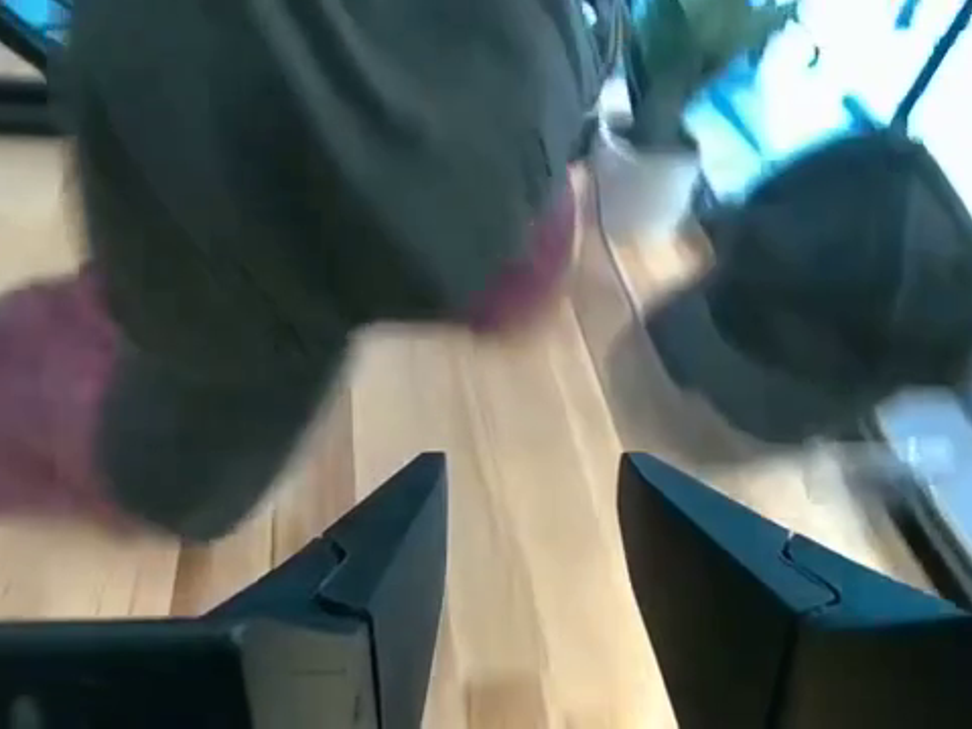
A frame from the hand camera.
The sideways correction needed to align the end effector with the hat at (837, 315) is 18 cm to the right.
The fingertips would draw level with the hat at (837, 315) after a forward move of 24 cm.
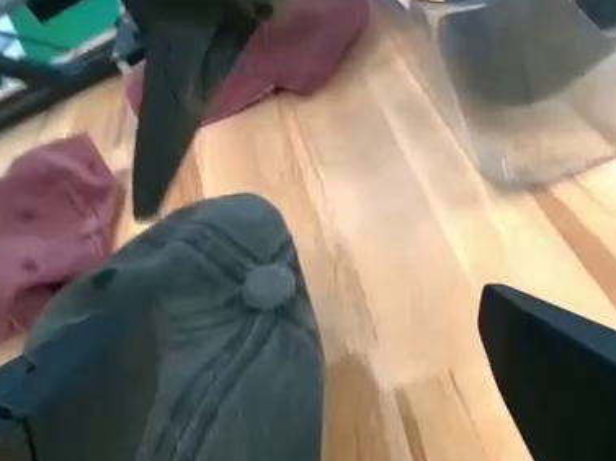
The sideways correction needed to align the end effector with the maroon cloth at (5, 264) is 18 cm to the left.
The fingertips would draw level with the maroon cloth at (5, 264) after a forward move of 19 cm.
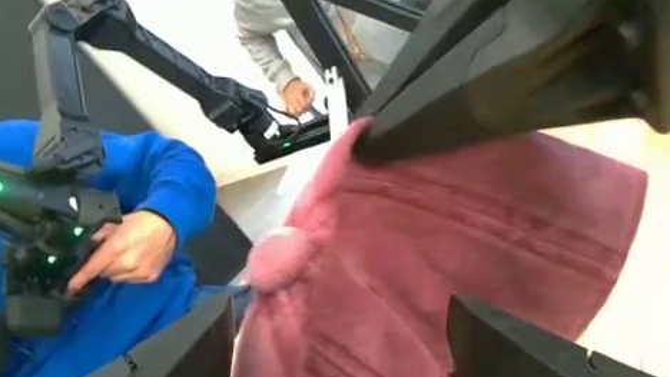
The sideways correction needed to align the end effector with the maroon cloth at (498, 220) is 5 cm to the right.
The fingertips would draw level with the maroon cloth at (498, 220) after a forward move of 4 cm.
